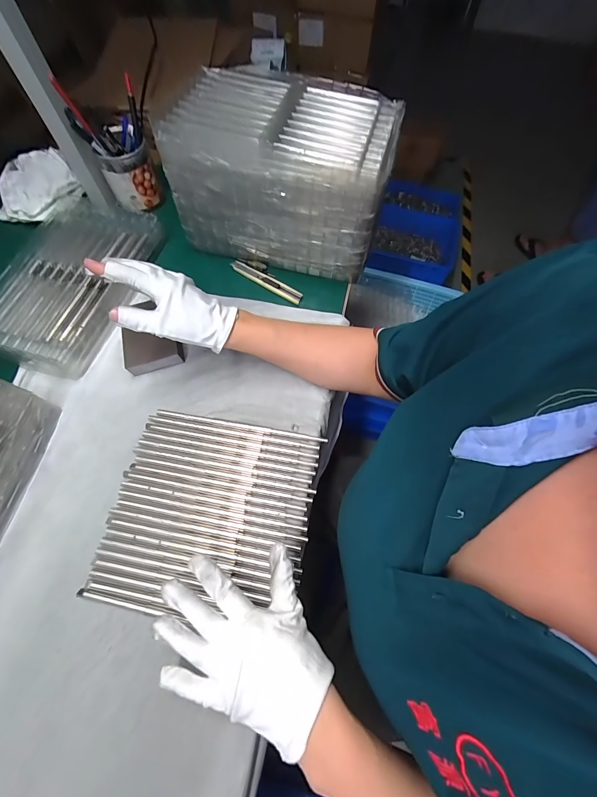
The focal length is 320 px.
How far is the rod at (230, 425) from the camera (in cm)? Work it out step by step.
Edge pixels: (156, 418), (326, 440)
Actual size across the line of sight ≈ 21.3 cm
Size in the image = √((326 − 156)² + (440 − 418)²) = 171 px
Distance = focal length × actual size / size in the image = 320 × 21.3 / 171 = 39.9 cm
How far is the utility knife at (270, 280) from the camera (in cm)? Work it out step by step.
Edge pixels: (232, 262), (301, 300)
Actual size across the line of sight ≈ 12.1 cm
Size in the image = √((301 − 232)² + (300 − 262)²) = 79 px
Distance = focal length × actual size / size in the image = 320 × 12.1 / 79 = 49.0 cm
